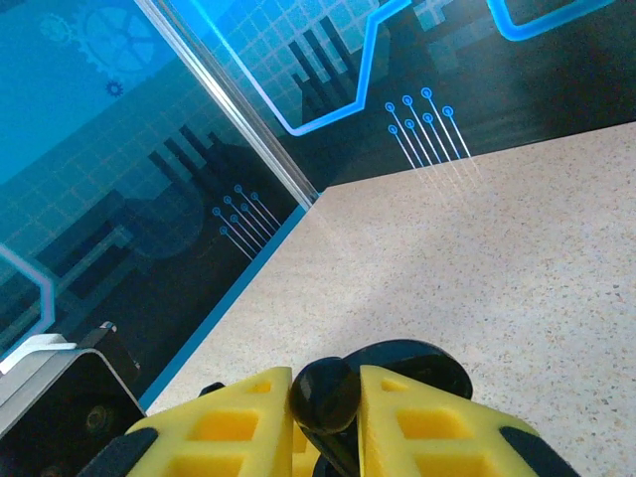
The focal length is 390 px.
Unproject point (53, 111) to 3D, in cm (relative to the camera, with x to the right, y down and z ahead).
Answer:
(-45.5, -22.4, 65.8)

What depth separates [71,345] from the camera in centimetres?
13.0

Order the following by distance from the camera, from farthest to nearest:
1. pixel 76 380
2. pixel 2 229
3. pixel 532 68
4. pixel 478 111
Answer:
pixel 2 229
pixel 478 111
pixel 532 68
pixel 76 380

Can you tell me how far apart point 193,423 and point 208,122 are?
0.846 m

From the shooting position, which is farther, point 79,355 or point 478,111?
point 478,111

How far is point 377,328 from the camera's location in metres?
0.466

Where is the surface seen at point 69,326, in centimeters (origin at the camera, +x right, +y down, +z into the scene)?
(-43.0, 14.4, 66.2)

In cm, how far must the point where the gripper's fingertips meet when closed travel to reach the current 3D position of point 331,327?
43.6

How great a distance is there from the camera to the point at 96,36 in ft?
2.299

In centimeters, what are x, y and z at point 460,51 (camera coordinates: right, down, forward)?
(19.0, -25.7, 51.9)

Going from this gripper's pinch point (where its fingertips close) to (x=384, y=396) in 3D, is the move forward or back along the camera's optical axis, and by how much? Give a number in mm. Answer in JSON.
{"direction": "back", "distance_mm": 19}

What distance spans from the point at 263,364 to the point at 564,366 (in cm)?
37.7

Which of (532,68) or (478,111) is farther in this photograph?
(478,111)

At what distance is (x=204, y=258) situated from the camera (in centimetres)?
81.6

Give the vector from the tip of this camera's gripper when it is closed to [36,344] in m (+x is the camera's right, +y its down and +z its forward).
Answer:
(-0.102, 0.002, 0.044)

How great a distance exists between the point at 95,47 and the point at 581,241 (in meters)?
0.819

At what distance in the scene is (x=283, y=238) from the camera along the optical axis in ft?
2.916

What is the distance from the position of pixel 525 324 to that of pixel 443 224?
21.3 cm

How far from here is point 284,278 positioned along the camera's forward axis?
70.7 centimetres

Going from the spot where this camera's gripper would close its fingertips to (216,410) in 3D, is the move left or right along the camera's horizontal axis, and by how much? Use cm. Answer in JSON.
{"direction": "left", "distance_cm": 2.0}

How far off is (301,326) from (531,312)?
309 mm

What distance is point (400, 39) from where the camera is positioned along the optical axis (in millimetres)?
554

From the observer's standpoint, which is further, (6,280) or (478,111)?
(6,280)

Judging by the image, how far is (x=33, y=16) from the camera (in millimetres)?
643

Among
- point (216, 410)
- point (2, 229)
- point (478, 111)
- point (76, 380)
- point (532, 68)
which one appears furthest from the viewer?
point (2, 229)

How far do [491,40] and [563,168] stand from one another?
0.185 metres

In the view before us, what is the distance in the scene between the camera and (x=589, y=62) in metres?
0.444
